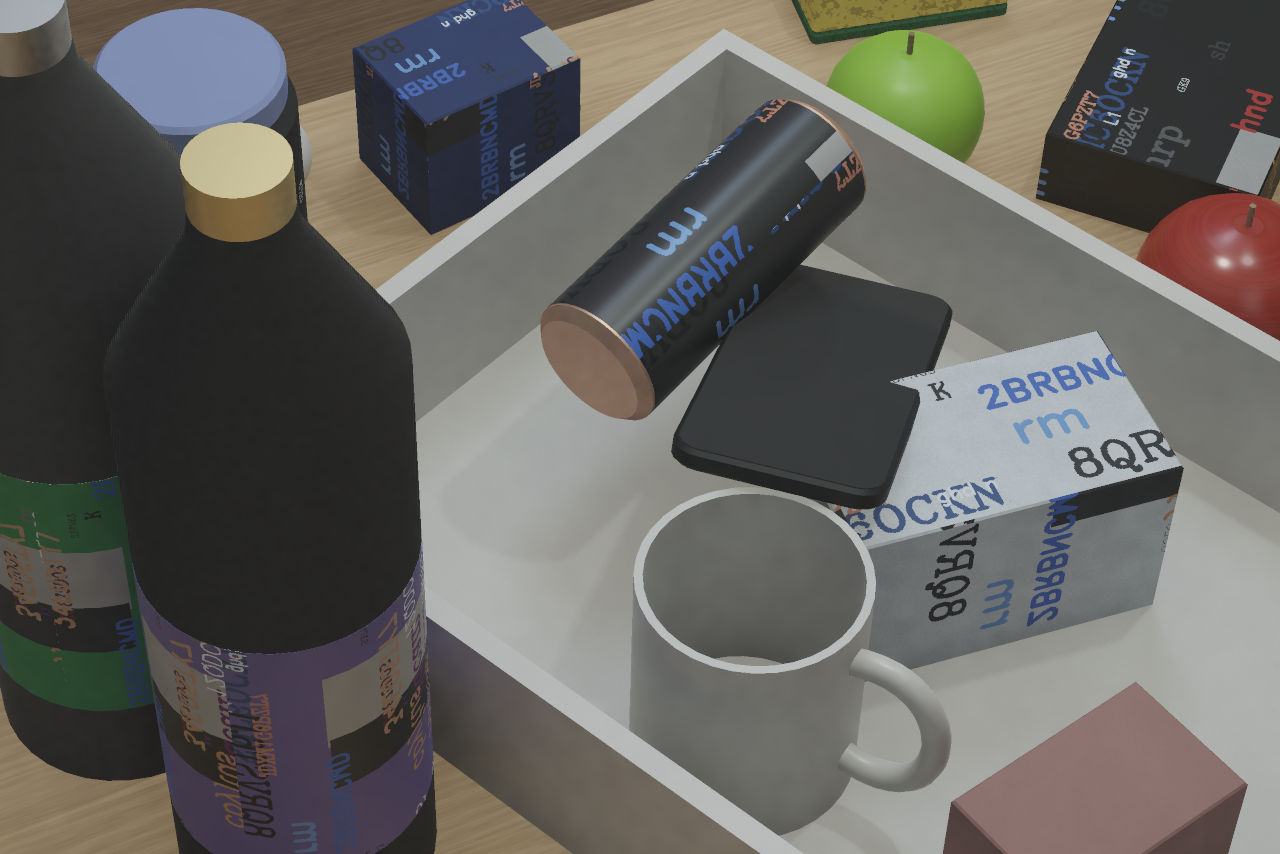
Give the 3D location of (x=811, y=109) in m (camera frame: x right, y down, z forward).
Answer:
(0.064, -0.118, 1.112)

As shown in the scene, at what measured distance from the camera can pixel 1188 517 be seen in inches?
44.51

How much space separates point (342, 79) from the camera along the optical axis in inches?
106.15

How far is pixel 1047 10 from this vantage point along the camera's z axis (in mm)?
1337

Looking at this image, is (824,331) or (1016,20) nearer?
(824,331)

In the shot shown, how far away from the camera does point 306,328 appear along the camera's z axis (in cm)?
82.0

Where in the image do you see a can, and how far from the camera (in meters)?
[703, 259], 1.075 meters

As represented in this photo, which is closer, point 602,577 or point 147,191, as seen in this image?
point 147,191

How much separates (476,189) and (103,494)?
33.2cm

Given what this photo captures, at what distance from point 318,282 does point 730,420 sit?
244mm

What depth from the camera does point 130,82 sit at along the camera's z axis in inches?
43.02

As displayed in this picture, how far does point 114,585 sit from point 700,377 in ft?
0.960

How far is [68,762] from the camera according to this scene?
1.039 meters

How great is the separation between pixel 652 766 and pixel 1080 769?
13.7 cm

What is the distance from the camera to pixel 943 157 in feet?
3.798

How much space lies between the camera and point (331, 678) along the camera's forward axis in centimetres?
90.0

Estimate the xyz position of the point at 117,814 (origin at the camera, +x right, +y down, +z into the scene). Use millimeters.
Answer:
(-180, 133, 1033)

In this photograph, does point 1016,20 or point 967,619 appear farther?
point 1016,20

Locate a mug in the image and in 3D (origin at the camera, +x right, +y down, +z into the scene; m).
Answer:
(767, 611), at (0.045, 0.065, 1.056)
